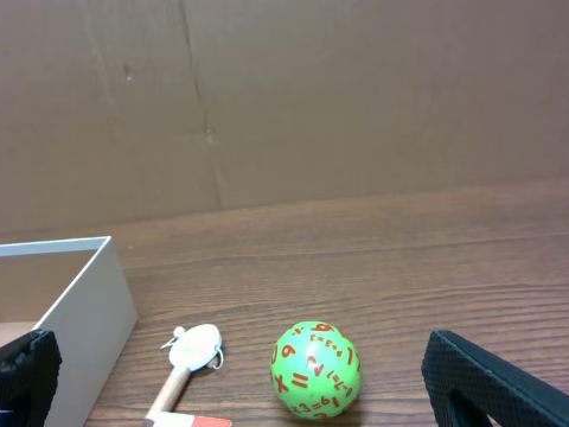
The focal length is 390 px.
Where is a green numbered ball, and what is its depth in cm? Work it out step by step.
Location: (314, 357)
Endpoints: (284, 401), (347, 338)
Size in the image = sqrt((347 - 284)^2 + (401 - 338)^2) = 89 px
True size ≈ 6.1 cm
Depth = focal length * true size / size in the image = 390 * 6.1 / 89 = 26.7 cm
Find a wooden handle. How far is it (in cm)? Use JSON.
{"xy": [177, 378], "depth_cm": 31.9}
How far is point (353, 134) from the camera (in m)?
0.582
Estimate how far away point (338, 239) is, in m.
0.510
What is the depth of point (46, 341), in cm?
9.1
